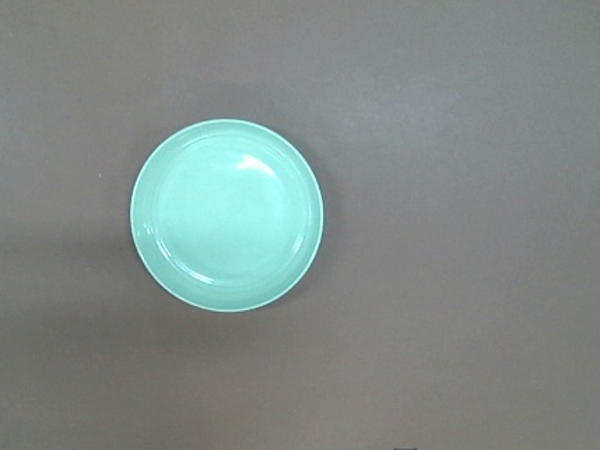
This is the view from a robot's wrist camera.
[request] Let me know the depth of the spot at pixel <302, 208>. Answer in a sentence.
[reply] That's 56.9cm.
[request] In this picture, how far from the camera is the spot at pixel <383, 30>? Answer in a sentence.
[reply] The depth is 56.1cm.
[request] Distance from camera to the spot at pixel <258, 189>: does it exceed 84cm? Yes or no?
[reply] No.
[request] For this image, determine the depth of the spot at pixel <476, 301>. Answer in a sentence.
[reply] It's roughly 59.4cm from the lens.
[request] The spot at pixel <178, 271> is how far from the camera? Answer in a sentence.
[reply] I'd estimate 57.1cm.
